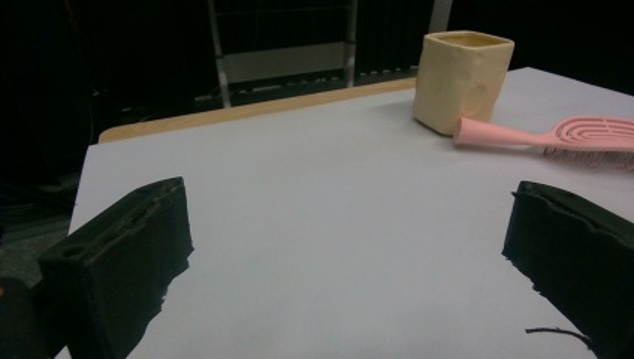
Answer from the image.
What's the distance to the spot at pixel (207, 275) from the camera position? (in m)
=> 0.238 metres.
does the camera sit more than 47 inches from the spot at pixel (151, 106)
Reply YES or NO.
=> YES.
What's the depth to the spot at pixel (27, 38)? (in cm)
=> 110.0 centimetres.
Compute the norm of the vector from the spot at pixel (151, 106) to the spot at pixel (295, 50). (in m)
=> 0.828 metres.
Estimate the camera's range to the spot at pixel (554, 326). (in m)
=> 0.206 metres.
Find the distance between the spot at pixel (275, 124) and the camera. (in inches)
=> 17.6 inches.
